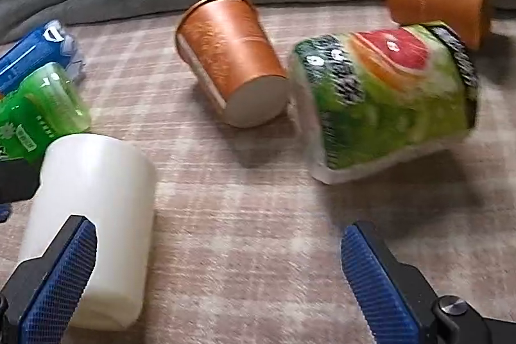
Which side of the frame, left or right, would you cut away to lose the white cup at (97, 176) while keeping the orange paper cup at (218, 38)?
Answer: left
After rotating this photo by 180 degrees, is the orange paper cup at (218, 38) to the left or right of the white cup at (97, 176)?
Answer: left
